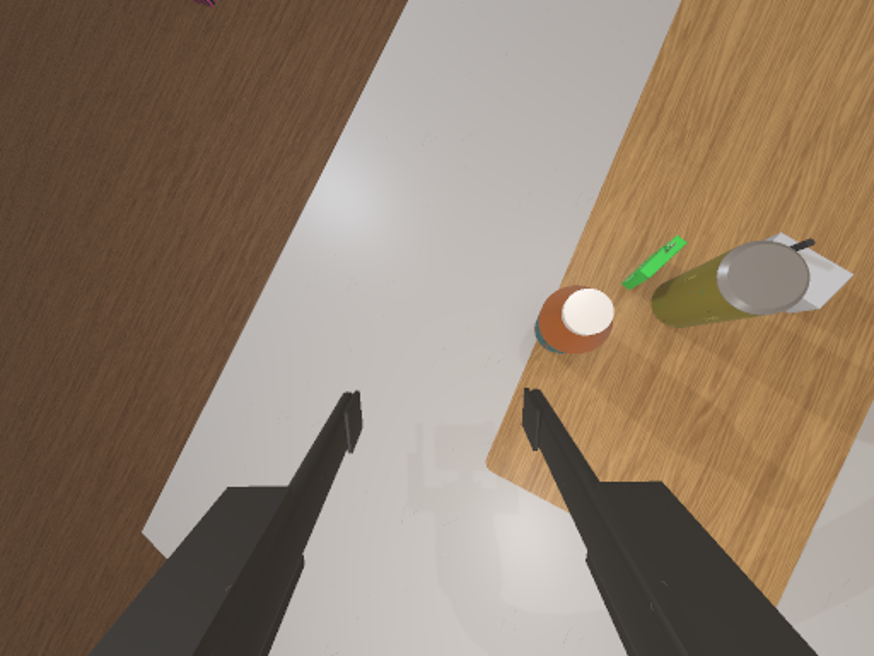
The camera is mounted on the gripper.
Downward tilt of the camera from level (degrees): 75
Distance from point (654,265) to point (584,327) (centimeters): 15
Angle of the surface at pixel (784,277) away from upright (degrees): 90
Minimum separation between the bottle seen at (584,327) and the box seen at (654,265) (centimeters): 6
